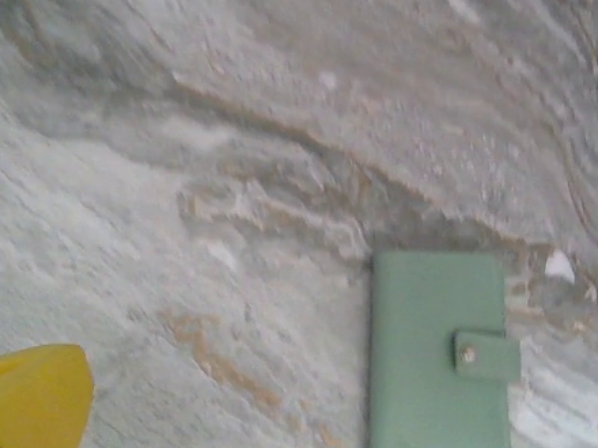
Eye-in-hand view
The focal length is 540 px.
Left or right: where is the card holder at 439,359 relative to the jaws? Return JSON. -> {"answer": "right"}
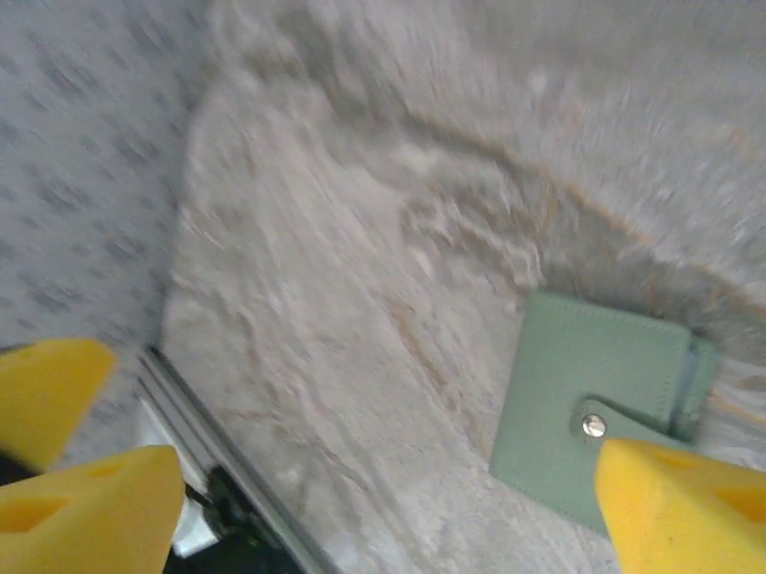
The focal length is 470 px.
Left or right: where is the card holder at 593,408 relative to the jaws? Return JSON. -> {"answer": "right"}
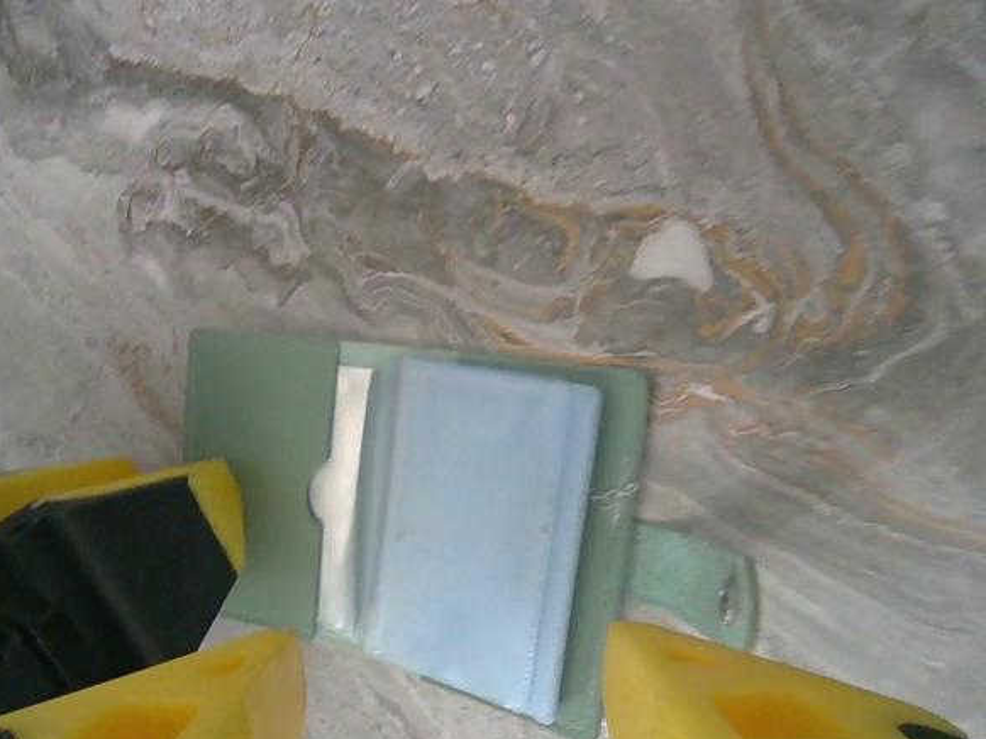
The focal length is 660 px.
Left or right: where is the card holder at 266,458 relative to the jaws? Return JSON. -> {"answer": "left"}
